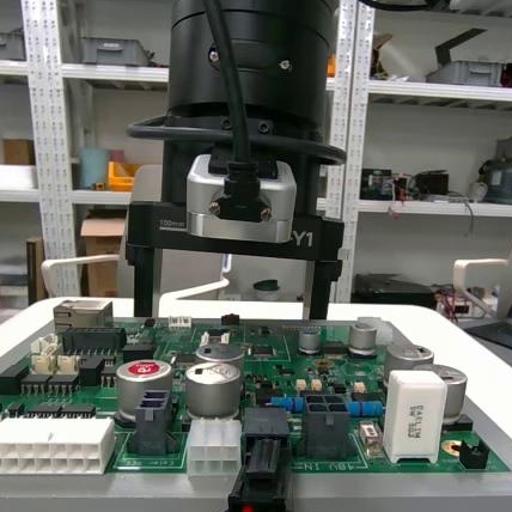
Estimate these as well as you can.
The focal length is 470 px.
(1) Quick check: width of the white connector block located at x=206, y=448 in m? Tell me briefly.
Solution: Approximately 0.015 m.
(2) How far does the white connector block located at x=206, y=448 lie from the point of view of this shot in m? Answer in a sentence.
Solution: The depth is 0.127 m.
